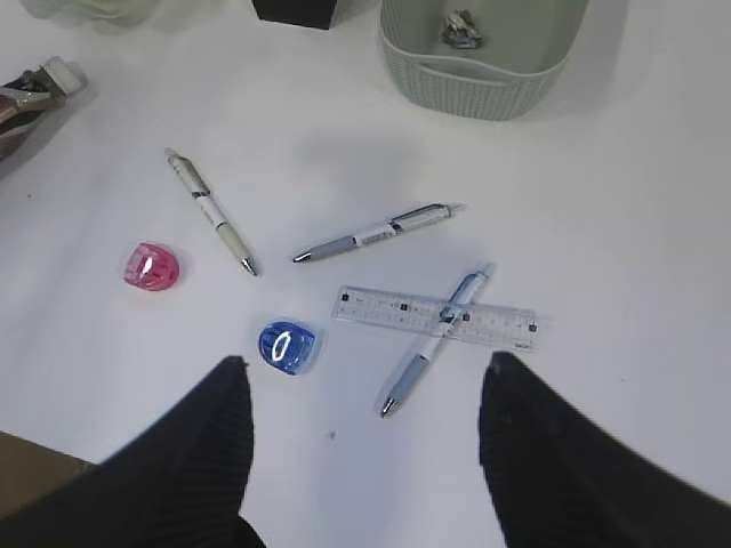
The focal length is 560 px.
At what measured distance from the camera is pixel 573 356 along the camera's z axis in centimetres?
43.4

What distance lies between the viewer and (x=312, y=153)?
50.5 cm

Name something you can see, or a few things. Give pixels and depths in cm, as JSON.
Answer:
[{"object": "blue sharpener", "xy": [288, 347], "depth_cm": 43.5}, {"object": "ruler", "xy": [435, 312], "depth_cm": 44.7}]

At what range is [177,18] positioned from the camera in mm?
562

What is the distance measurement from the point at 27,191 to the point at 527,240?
1.477ft

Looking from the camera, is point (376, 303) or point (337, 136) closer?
point (376, 303)

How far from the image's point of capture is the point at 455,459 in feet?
1.373

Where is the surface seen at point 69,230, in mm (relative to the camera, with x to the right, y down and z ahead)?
(-267, -20, 505)

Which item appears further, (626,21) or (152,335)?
(626,21)

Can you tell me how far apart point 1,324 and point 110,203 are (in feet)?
0.447

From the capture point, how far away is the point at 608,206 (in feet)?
1.533

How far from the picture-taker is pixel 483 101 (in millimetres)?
455

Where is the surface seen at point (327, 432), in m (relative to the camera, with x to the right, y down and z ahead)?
(-0.031, 0.138, 0.433)

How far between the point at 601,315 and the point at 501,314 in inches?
3.12

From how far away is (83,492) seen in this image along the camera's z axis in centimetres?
7.0

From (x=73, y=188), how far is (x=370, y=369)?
0.319 m

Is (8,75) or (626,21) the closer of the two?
(626,21)

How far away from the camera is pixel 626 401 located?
421mm
